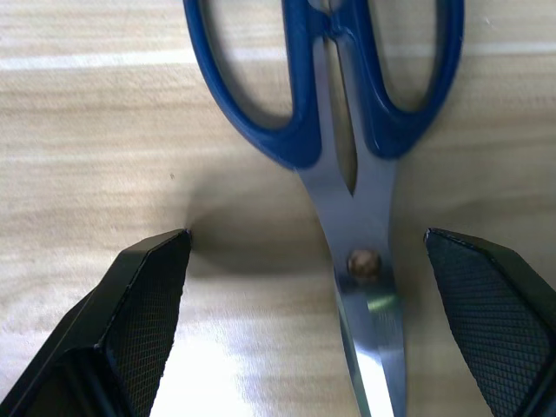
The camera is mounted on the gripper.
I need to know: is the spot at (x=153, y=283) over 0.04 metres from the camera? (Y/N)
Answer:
Y.
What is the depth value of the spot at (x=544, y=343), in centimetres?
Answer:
Approx. 6.1 centimetres.
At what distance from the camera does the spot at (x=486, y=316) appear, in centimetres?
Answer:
Approx. 7.4 centimetres.
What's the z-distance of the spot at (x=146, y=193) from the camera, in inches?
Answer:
Approx. 4.2 inches.
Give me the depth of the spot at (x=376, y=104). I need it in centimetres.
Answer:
Approx. 9.9 centimetres.
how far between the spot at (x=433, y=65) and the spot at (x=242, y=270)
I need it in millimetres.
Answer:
Approx. 87 millimetres.
